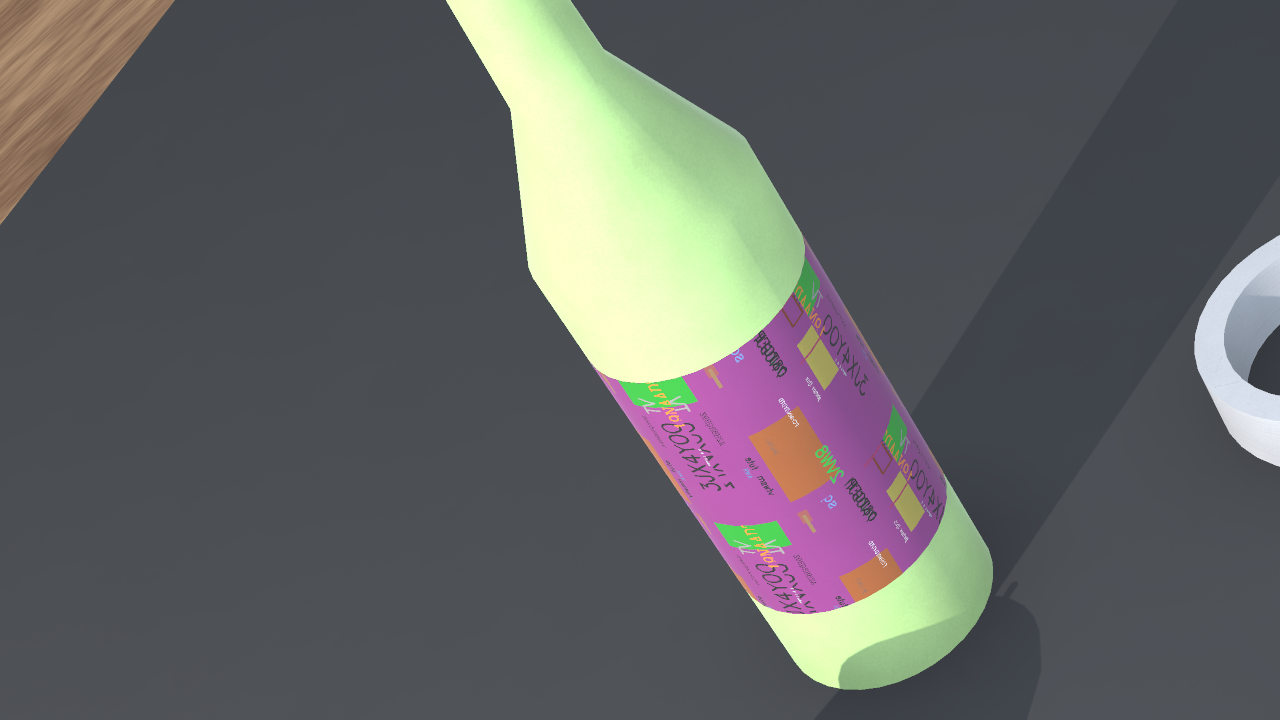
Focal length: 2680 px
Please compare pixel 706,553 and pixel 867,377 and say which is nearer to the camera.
Pixel 867,377
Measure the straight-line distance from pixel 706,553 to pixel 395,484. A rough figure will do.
0.17 m
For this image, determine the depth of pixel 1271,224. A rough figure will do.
0.95 m
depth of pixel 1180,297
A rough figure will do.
0.95 m
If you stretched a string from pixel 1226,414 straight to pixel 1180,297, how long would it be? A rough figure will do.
0.09 m
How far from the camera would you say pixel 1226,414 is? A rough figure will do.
0.87 m
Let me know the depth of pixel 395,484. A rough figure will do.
1.09 m
